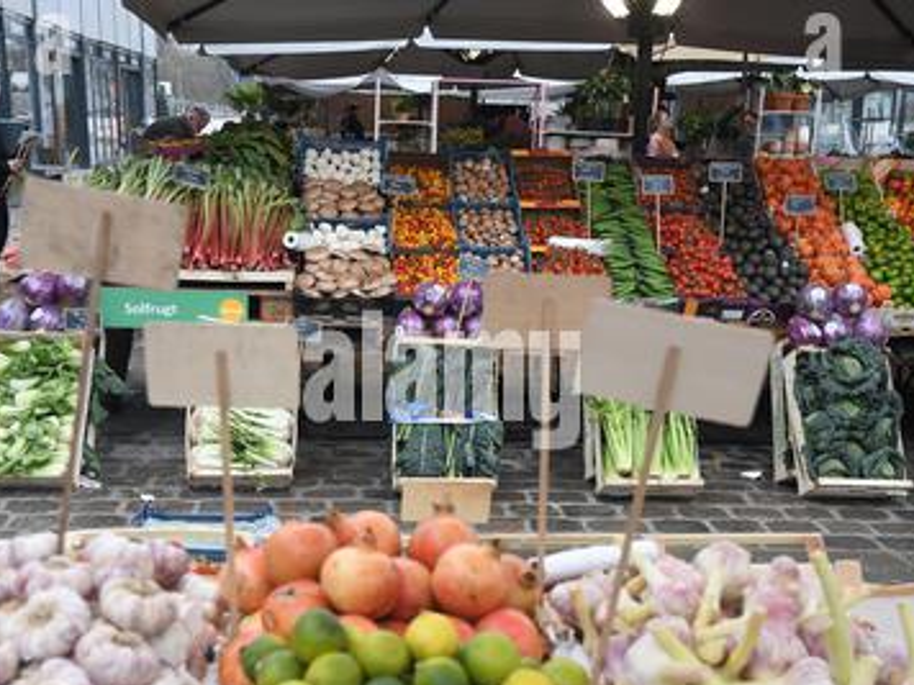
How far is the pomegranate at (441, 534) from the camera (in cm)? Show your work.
Endpoints: (408, 556), (463, 519)
Real span ~ 14.7 cm
Apparent span = sqrt((463 - 408)**2 + (556 - 519)**2) = 66 px
Focal length ~ 1050 px
Depth = focal length * real span / apparent span = 1050 * 14.7 / 66 = 233.9 cm
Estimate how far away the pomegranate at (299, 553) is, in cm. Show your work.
Endpoints: (262, 546), (337, 546)
Real span ~ 16.3 cm
Apparent span = 337 - 262 = 75 px
Depth = focal length * real span / apparent span = 1050 * 16.3 / 75 = 228.2 cm
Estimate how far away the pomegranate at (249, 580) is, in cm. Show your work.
Endpoints: (242, 538), (243, 614)
Real span ~ 17.1 cm
Apparent span = sqrt((243 - 242)**2 + (614 - 538)**2) = 76 px
Depth = focal length * real span / apparent span = 1050 * 17.1 / 76 = 236.2 cm
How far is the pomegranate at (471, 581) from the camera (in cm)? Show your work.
Endpoints: (430, 581), (510, 581)
Real span ~ 16.6 cm
Apparent span = 510 - 430 = 80 px
Depth = focal length * real span / apparent span = 1050 * 16.6 / 80 = 217.9 cm
